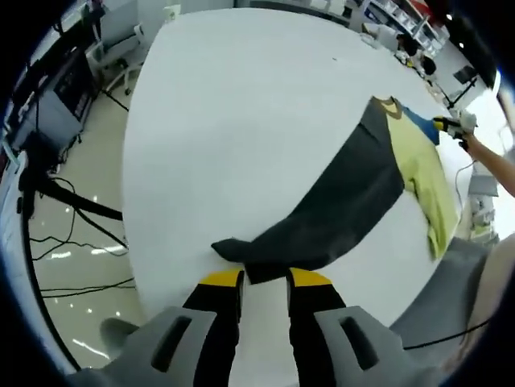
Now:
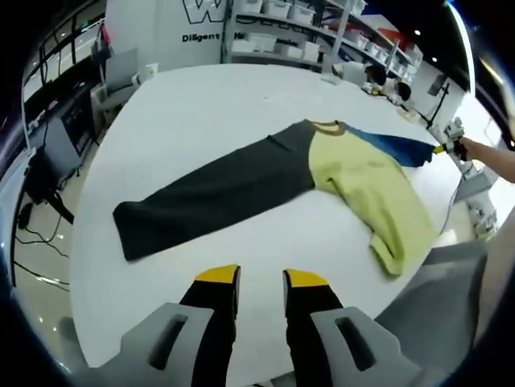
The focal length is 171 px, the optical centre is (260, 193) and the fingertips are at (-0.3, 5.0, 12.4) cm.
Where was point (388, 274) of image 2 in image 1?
[433, 259]
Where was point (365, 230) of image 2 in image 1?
[425, 223]
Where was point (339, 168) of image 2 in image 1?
[417, 168]
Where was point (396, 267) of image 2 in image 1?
[439, 253]
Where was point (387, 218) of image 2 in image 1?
[438, 212]
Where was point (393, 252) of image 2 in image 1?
[439, 242]
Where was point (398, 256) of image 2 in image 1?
[441, 245]
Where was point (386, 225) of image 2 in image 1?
[438, 219]
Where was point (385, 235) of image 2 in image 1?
[437, 228]
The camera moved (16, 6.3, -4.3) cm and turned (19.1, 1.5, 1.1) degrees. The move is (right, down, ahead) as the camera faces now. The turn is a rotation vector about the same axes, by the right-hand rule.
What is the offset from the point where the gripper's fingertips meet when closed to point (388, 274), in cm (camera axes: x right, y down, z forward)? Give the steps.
In image 1: (433, 259)
Lens distortion: too large to triangulate
Estimated depth ≈ 19.5 cm
Right of the camera ≈ 20.6 cm
Down from the camera ≈ 13.1 cm
Offset = (right, down, depth) - fingertips = (20.6, 13.1, 19.5) - (-0.3, 5.0, 12.4) = (20.9, 8.1, 7.1) cm
Is that point where the fingertips would close? no
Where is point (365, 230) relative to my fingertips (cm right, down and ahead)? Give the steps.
In image 1: (425, 223)
Lens distortion: too large to triangulate
Estimated depth ≈ 24.1 cm
Right of the camera ≈ 17.3 cm
Down from the camera ≈ 6.2 cm
Offset = (right, down, depth) - fingertips = (17.3, 6.2, 24.1) - (-0.3, 5.0, 12.4) = (17.6, 1.2, 11.7) cm
Is that point where the fingertips would close? no
